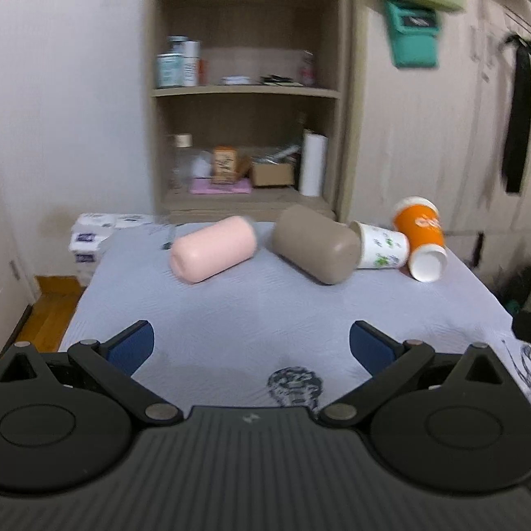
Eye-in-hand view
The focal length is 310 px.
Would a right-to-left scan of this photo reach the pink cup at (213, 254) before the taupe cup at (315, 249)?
no
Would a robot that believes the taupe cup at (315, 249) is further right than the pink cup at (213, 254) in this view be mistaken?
no
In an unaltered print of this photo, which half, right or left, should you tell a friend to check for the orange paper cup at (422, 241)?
right
